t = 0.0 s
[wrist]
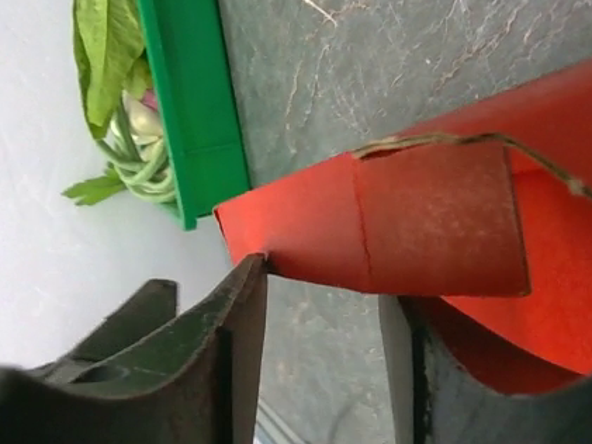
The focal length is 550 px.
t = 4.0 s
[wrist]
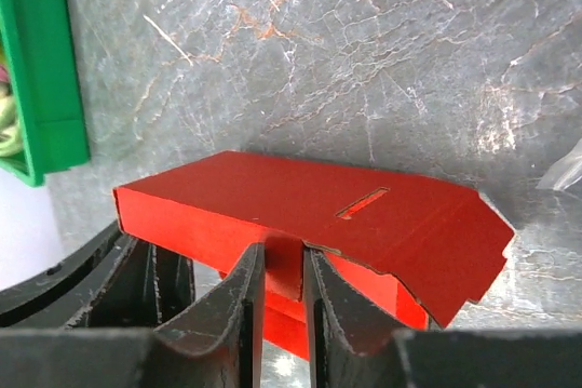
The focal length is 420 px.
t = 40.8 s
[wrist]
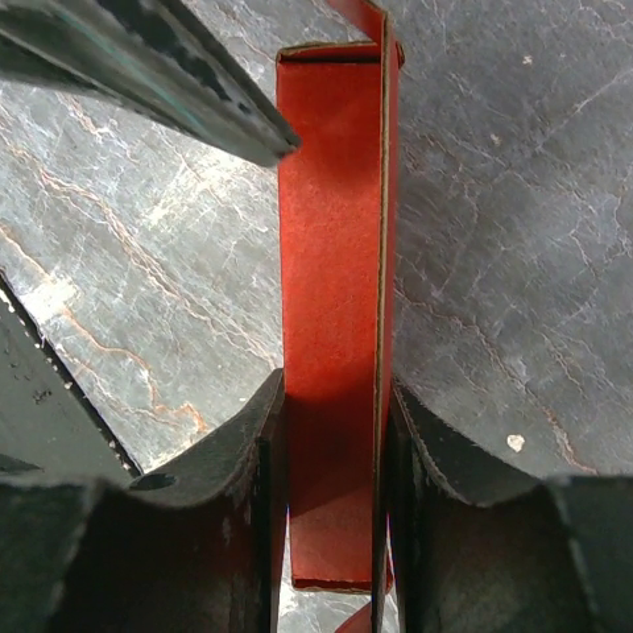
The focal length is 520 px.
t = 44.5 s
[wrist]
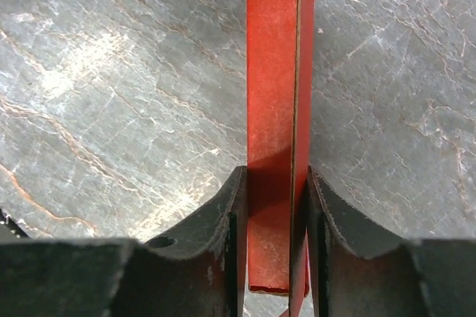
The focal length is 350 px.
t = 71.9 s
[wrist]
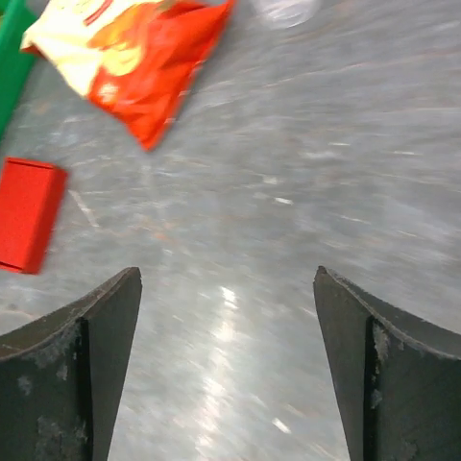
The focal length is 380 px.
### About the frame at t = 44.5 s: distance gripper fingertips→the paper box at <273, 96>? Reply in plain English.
0.037 m away.

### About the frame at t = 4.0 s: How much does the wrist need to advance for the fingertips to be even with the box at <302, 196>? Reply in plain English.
Looks like 0.031 m.

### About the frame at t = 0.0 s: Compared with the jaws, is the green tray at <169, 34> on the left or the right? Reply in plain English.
I'm going with left.

